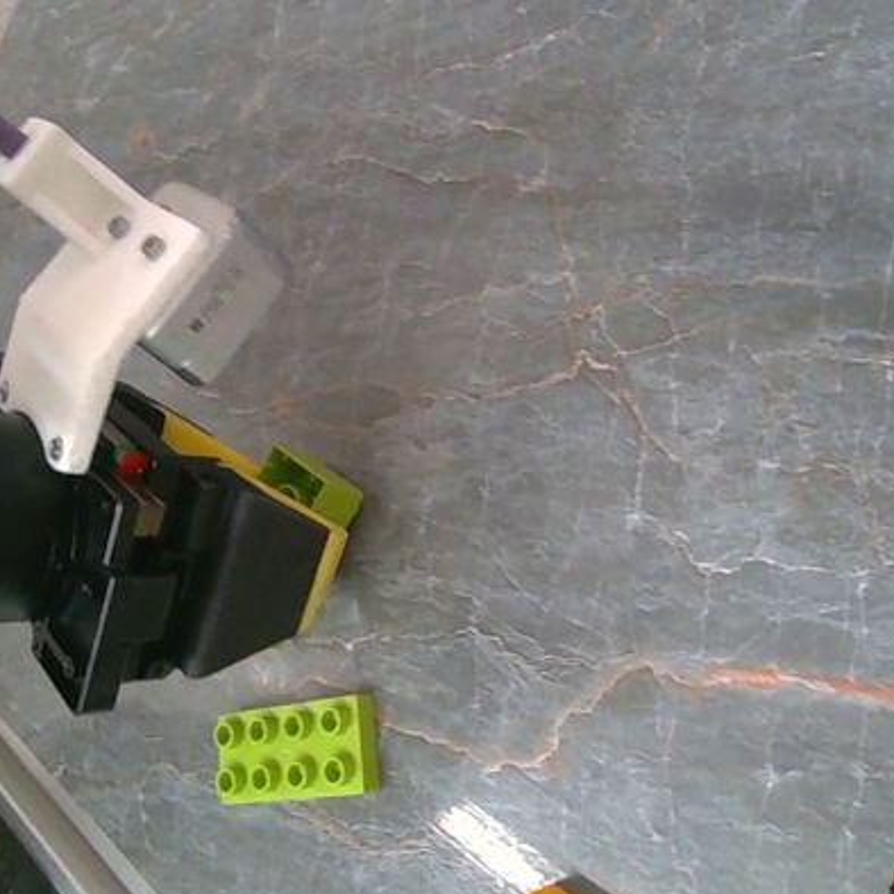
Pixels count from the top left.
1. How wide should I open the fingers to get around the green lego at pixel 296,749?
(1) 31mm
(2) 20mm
1
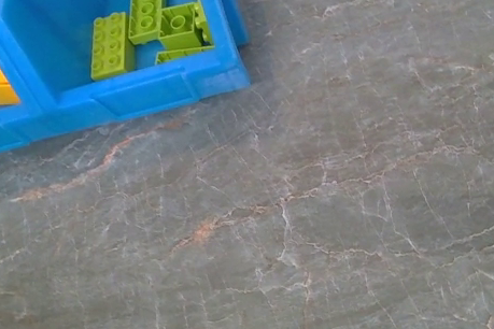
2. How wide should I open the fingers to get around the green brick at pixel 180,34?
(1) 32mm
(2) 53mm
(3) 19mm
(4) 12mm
1
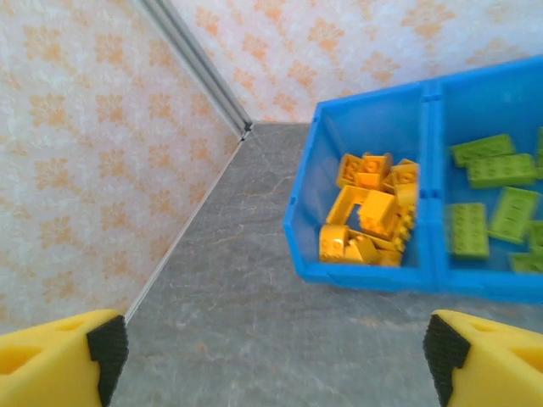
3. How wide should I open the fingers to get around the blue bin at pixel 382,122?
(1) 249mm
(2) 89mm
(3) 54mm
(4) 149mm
4
